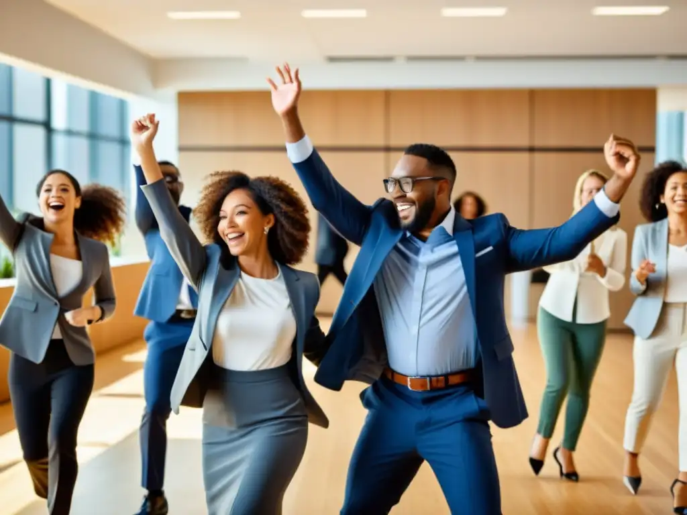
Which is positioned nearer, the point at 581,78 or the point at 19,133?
the point at 19,133

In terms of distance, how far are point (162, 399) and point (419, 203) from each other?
5.79 ft

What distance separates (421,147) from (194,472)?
2.63m

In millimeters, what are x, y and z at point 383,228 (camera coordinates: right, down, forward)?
(131, -96, 2576)

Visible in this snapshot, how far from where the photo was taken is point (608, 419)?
225 inches

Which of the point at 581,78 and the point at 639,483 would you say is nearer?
the point at 639,483

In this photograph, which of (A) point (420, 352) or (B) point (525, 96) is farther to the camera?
(B) point (525, 96)

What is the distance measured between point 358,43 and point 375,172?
6.71ft

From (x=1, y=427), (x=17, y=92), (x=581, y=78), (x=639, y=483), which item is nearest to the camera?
(x=639, y=483)

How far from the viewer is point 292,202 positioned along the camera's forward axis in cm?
284

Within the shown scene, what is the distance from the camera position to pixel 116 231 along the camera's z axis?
3.96m

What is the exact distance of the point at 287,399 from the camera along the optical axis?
2.56 m

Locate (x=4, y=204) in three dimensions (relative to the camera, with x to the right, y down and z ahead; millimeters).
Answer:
(-1396, -219, 3219)

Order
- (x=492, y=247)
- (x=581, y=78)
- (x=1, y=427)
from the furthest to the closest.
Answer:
(x=581, y=78), (x=1, y=427), (x=492, y=247)

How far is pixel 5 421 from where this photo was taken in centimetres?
548

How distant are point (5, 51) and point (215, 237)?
4815mm

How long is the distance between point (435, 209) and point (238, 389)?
876 millimetres

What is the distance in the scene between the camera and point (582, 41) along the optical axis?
361 inches

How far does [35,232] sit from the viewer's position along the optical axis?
133 inches

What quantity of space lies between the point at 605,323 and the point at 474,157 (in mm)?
6583

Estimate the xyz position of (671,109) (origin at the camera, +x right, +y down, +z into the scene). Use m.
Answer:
(5.04, -2.27, 12.01)

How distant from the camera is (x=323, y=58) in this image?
33.3ft

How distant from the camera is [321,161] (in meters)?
2.55
